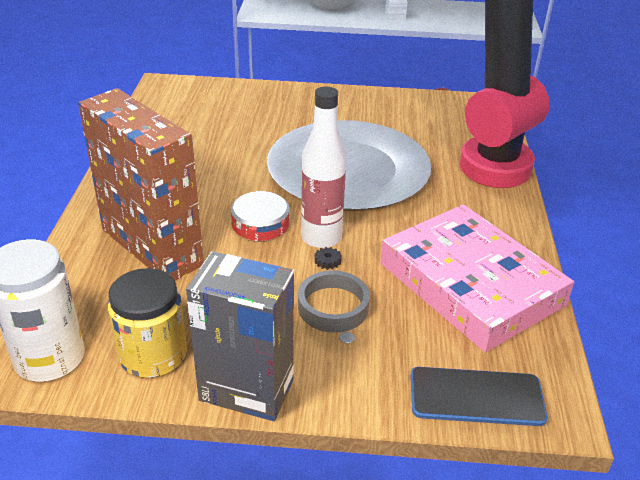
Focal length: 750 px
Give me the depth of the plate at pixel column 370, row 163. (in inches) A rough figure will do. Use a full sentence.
The camera sees the plate at pixel column 370, row 163 at a depth of 49 inches.

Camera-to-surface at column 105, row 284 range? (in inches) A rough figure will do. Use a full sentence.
Looking through the camera, the surface at column 105, row 284 is about 39 inches away.

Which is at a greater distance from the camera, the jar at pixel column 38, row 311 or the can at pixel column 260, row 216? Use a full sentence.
Of the jar at pixel column 38, row 311 and the can at pixel column 260, row 216, the one with the larger depth is the can.

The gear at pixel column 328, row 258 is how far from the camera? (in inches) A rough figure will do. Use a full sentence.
Looking through the camera, the gear at pixel column 328, row 258 is about 41 inches away.

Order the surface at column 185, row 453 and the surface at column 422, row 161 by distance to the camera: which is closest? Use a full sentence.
Looking at the surface at column 185, row 453 and the surface at column 422, row 161, the camera sits closer to the surface at column 422, row 161.

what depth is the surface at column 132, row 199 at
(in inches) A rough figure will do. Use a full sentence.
From the lens, the surface at column 132, row 199 is about 38 inches away.

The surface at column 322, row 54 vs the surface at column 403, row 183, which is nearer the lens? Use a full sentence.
Between the surface at column 322, row 54 and the surface at column 403, row 183, the lens is nearest to the surface at column 403, row 183.

